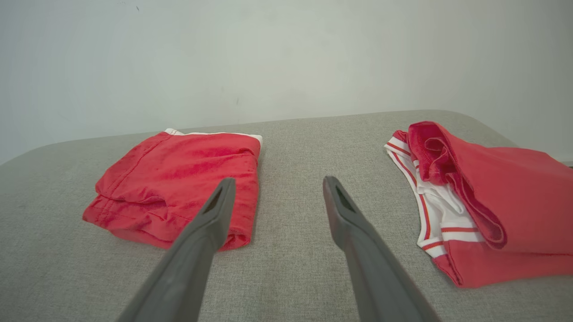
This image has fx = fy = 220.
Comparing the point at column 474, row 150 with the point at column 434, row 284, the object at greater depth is the point at column 474, row 150.
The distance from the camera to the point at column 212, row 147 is 26.8cm.
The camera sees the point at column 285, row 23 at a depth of 49.9cm.
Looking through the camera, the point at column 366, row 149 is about 31.3cm away.
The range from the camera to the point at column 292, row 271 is 18.4cm.
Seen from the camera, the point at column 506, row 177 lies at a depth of 19.0cm.
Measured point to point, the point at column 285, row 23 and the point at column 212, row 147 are 40.5cm apart.
